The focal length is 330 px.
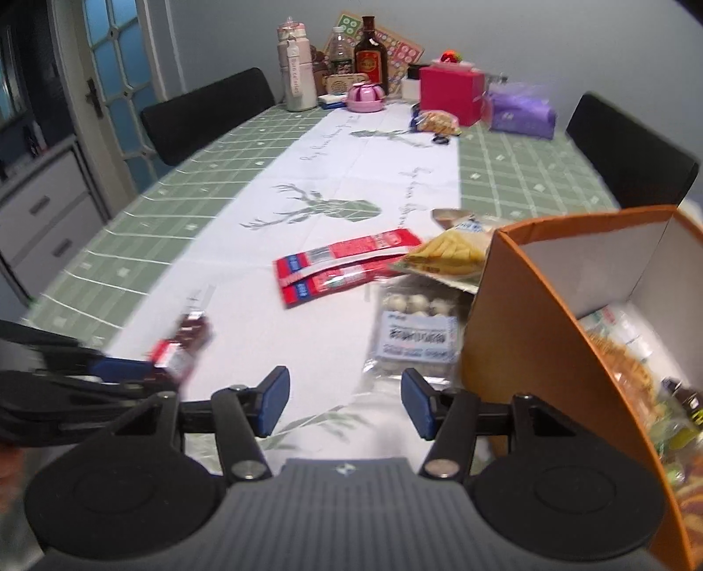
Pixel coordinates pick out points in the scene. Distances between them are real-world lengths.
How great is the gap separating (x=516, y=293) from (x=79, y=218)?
7.072ft

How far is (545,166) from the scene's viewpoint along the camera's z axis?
1.518 ft

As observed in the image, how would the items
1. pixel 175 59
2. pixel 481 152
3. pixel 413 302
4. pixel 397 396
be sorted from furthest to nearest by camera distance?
1. pixel 175 59
2. pixel 481 152
3. pixel 413 302
4. pixel 397 396

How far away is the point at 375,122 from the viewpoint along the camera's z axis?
2.050 feet

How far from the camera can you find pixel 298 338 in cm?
25.4

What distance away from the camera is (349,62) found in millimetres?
788

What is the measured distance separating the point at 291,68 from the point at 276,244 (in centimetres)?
58.9

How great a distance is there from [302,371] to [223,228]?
0.231 meters

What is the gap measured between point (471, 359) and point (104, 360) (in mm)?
252

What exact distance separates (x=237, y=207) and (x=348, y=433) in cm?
32.8

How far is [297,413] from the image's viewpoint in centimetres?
21.0

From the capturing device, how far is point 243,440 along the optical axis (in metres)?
0.067

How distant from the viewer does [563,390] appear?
10.8 centimetres

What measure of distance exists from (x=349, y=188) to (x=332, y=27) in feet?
2.396

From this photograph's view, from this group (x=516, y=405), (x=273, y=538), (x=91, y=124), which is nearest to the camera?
(x=273, y=538)

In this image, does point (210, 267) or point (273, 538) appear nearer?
point (273, 538)

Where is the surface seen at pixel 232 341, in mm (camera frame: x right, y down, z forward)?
(-94, 37, 256)

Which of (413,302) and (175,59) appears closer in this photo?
(413,302)

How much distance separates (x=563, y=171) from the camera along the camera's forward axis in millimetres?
448

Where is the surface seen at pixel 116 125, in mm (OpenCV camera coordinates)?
(-1272, -942, 1292)

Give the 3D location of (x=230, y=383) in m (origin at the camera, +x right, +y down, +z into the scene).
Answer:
(-0.087, 0.065, 0.228)

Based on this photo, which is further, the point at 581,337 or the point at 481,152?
the point at 481,152

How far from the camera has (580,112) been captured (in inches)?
22.45
